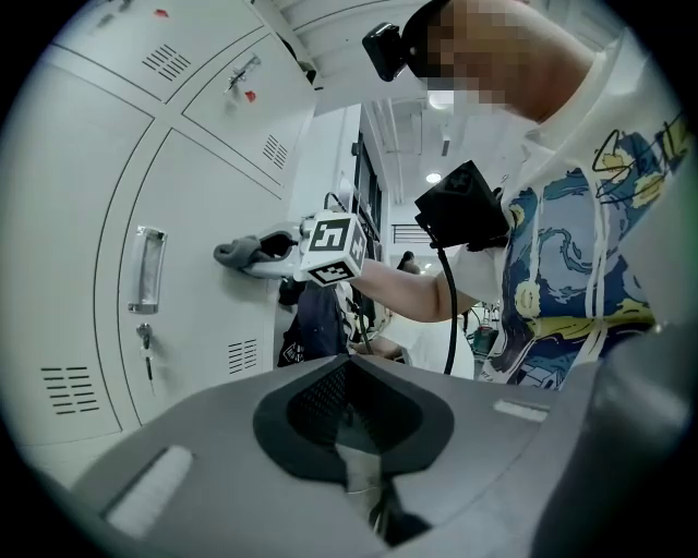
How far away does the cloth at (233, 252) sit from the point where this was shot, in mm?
211 mm.

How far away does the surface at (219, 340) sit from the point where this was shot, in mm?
242 mm.

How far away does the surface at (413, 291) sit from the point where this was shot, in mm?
335 mm.

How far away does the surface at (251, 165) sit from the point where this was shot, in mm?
260 mm.

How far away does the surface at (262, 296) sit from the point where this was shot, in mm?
335 mm.

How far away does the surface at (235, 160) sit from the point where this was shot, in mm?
226 mm.

